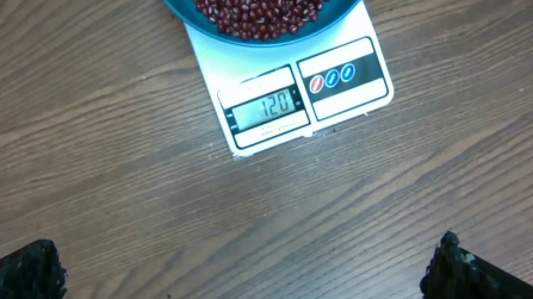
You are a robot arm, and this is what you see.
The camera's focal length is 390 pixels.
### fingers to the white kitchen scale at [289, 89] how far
The white kitchen scale at [289, 89] is 25.3 centimeters away.

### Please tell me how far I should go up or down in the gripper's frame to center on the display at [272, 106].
The up/down move of the end effector in its own frame that lines it up with the display at [272, 106] is 6.1 centimeters down.

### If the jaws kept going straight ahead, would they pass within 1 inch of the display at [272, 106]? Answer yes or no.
No.

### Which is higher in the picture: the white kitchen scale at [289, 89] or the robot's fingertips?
The white kitchen scale at [289, 89] is higher in the picture.

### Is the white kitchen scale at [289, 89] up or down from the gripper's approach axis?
To aim directly at the white kitchen scale at [289, 89], the end effector must shift, in its own frame, down.

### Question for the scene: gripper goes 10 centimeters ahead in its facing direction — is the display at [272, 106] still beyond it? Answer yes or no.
Yes.

